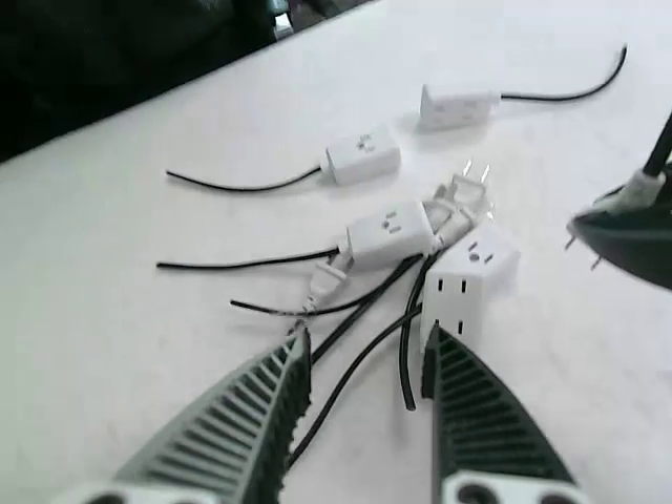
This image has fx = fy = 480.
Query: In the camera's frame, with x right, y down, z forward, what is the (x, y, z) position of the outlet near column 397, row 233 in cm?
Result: (4.2, -0.7, 27.8)
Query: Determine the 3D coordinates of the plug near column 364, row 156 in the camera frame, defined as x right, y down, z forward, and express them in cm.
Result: (2.6, -5.7, 30.7)
